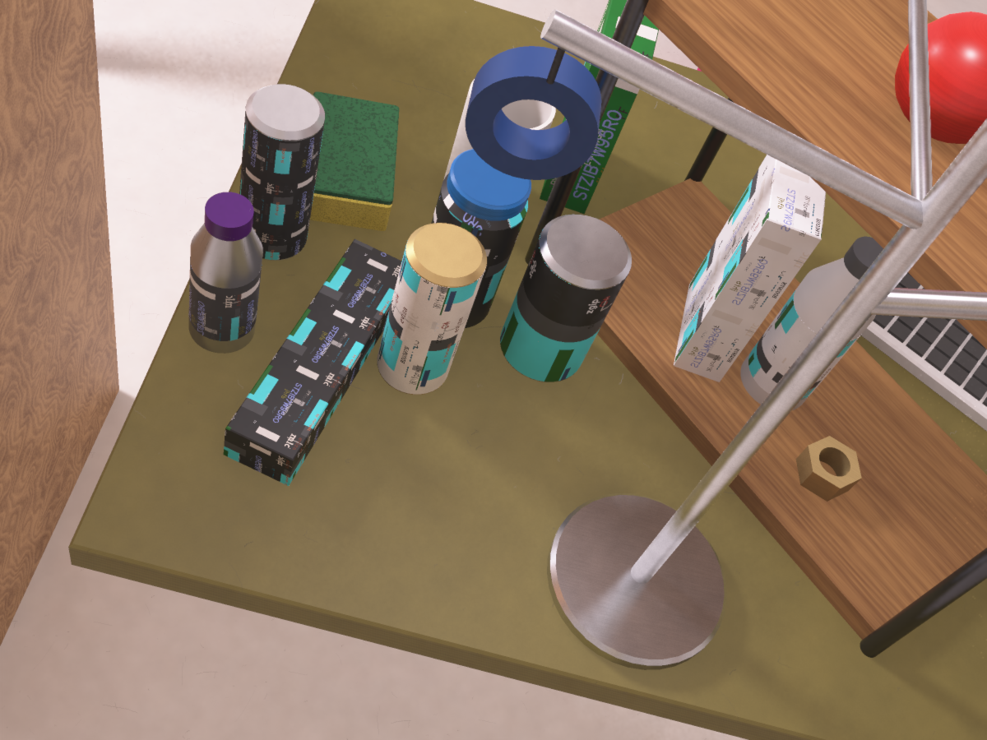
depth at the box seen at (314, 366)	0.76 meters
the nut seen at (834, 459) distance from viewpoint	0.83 meters
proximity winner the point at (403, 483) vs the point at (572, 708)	the point at (403, 483)
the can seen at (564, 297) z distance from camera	0.76 meters
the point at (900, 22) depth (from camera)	0.74 meters
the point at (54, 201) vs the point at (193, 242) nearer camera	the point at (193, 242)
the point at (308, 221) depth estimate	0.83 meters
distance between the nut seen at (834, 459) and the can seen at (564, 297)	0.25 meters
